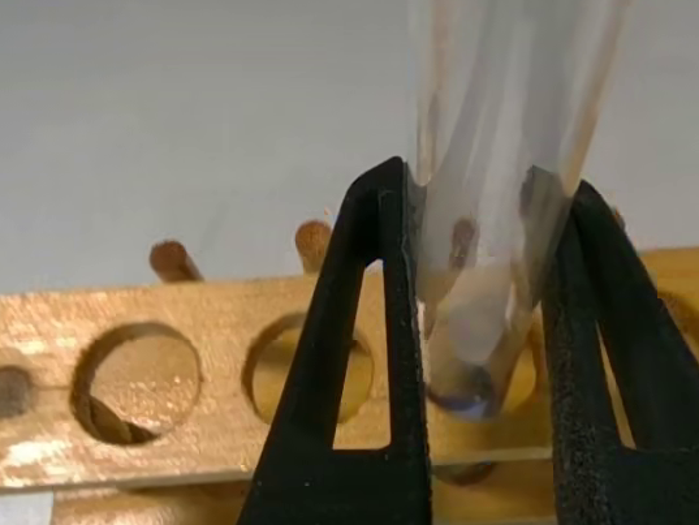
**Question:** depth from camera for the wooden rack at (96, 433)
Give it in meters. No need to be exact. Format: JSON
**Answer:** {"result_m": 0.15}

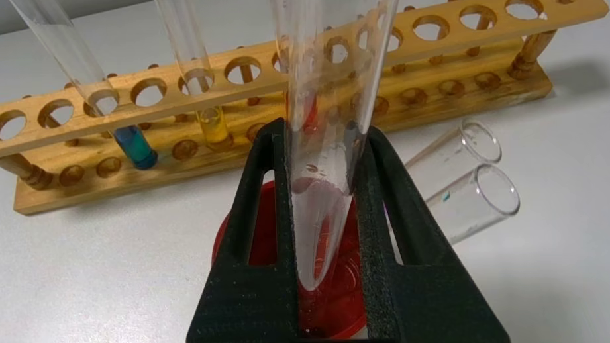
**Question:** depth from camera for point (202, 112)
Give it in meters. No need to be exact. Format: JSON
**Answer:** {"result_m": 0.28}

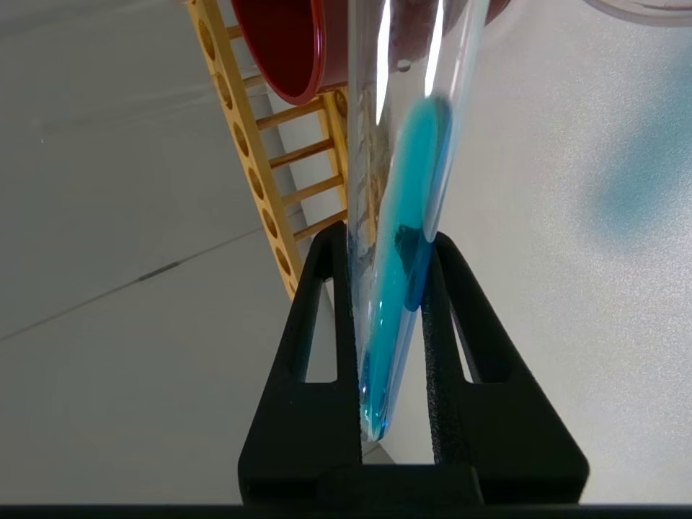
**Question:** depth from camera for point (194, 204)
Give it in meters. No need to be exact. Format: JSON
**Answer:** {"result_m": 0.51}

